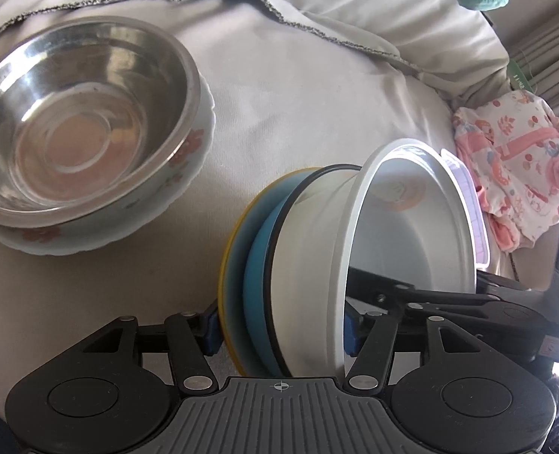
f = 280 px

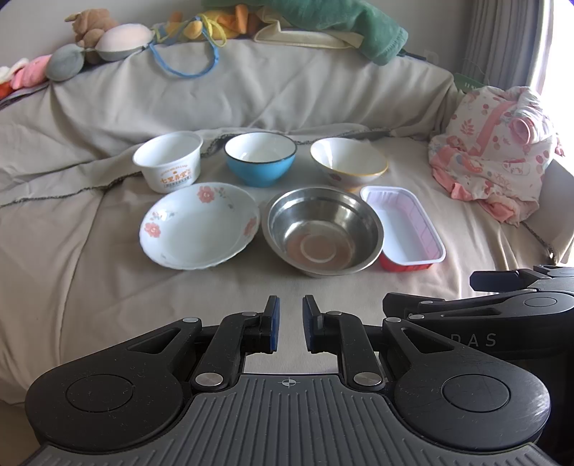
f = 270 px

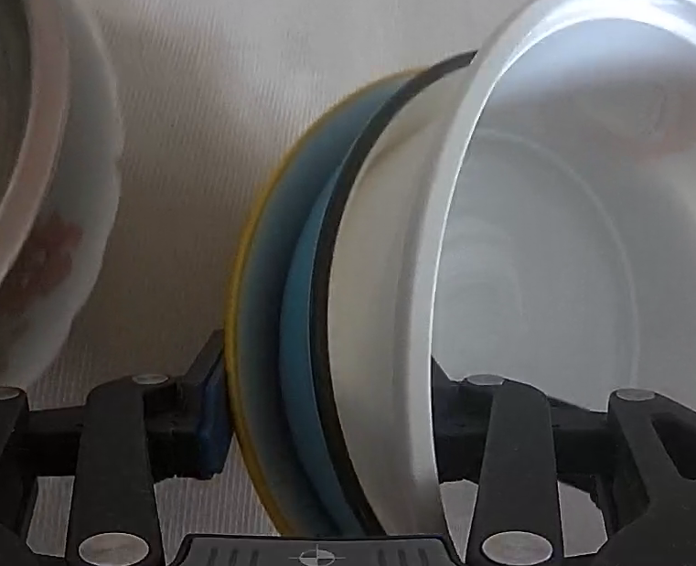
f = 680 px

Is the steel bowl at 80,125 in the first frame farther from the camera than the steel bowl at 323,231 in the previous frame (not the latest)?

no

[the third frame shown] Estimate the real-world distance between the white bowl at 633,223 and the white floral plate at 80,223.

14.1 cm

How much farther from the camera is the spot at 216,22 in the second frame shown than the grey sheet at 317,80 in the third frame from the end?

17.7 cm

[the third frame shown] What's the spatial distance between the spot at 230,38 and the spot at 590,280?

14.9 cm

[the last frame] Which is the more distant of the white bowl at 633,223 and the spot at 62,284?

the white bowl at 633,223

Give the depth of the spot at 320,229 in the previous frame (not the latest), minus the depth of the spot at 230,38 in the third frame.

19.6 cm

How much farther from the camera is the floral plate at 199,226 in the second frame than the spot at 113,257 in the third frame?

23.5 cm

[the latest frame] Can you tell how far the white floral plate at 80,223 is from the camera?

14.8 cm

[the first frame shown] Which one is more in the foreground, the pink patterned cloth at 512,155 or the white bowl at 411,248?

the white bowl

